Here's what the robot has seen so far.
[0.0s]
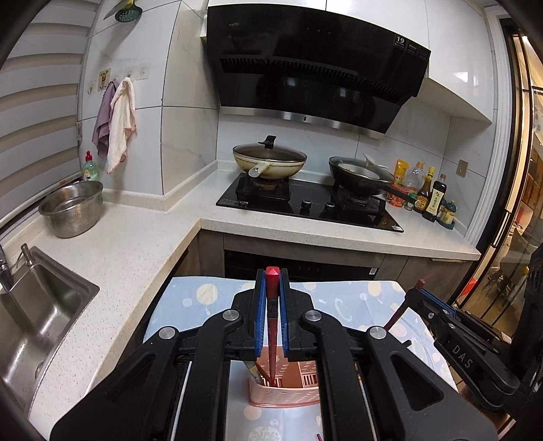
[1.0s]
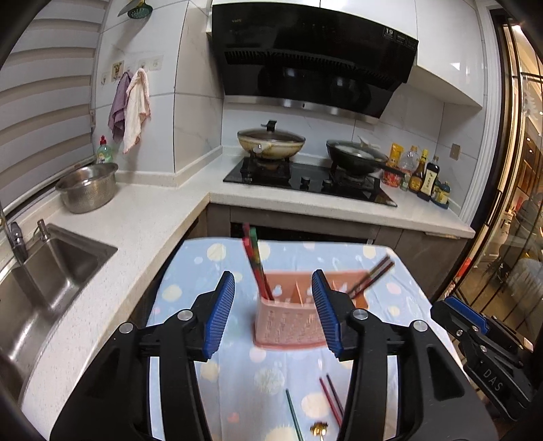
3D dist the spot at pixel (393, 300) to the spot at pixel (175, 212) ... 0.655 metres
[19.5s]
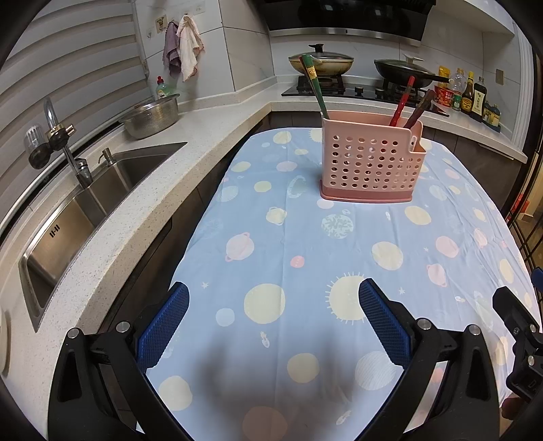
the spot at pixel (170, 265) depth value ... 0.350 metres
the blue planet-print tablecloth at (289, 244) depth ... 0.300 metres
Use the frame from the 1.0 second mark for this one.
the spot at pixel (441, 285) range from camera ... 0.924 metres
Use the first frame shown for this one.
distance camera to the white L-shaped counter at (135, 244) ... 0.484 metres
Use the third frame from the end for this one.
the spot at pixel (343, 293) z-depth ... 0.503 metres
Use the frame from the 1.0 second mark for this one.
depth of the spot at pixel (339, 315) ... 0.078 metres
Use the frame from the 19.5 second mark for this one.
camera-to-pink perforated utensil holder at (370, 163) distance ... 0.295 metres
